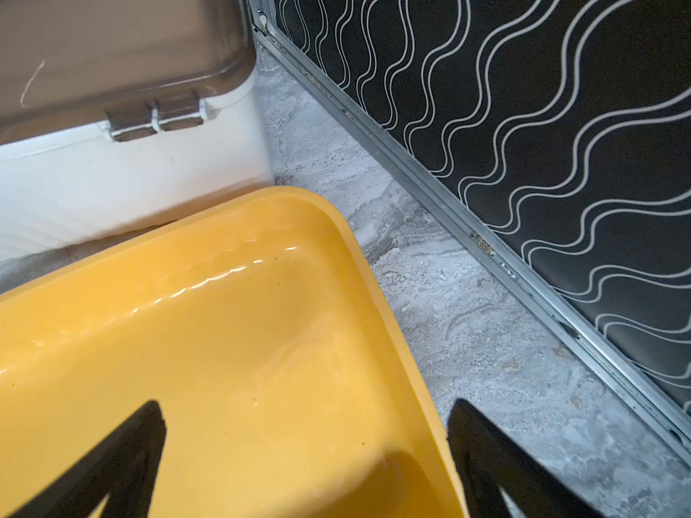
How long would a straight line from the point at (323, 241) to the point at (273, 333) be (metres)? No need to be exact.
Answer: 0.08 metres
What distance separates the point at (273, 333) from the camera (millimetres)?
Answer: 242 millimetres
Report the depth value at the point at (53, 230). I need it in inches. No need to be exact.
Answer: 9 inches
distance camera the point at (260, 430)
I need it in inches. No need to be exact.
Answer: 9 inches
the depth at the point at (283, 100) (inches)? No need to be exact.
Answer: 13 inches
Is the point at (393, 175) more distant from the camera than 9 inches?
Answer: Yes
